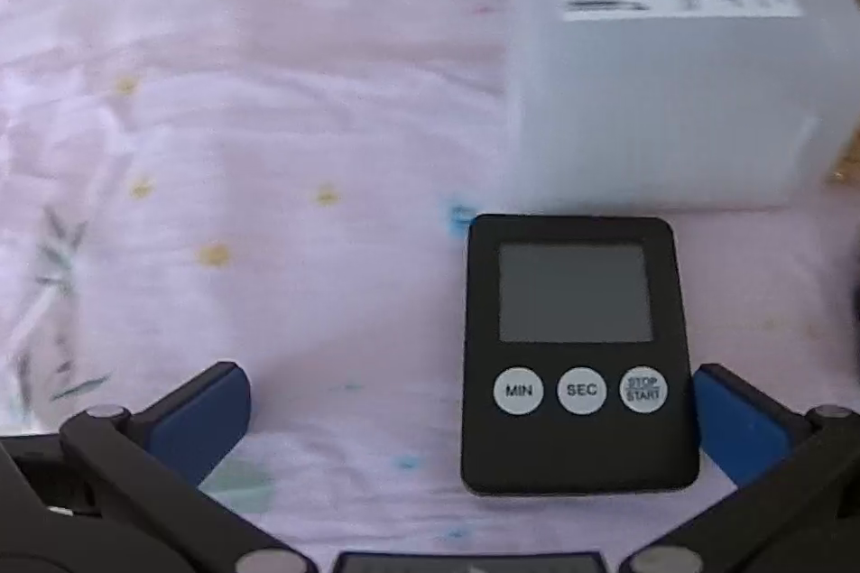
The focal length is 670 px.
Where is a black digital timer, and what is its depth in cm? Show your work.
Pixel: (577, 354)
Opposite edges: (464, 355), (688, 355)
Size in pixels = 688 - 464 = 224 px
Real size ≈ 5.1 cm
Distance from the camera = focal length * real size / size in pixels = 670 * 5.1 / 224 = 15.3 cm
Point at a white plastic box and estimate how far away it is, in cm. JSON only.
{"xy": [685, 83], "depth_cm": 13.1}
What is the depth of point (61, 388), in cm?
14.1
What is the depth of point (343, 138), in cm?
18.5
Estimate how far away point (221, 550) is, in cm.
6.1
